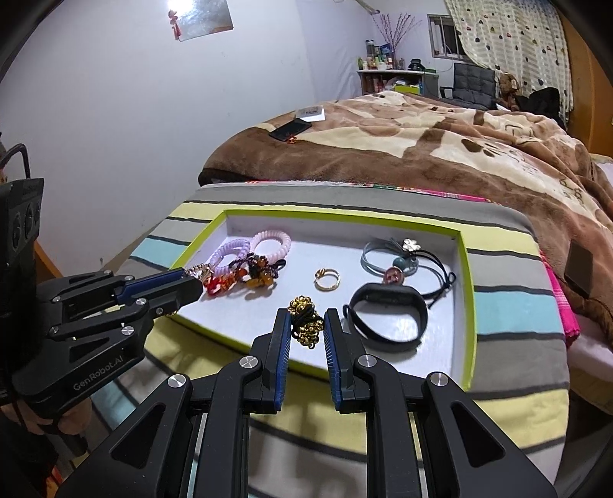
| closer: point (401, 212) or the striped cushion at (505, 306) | striped cushion at (505, 306) |
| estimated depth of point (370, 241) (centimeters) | 24 |
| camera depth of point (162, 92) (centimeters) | 95 |
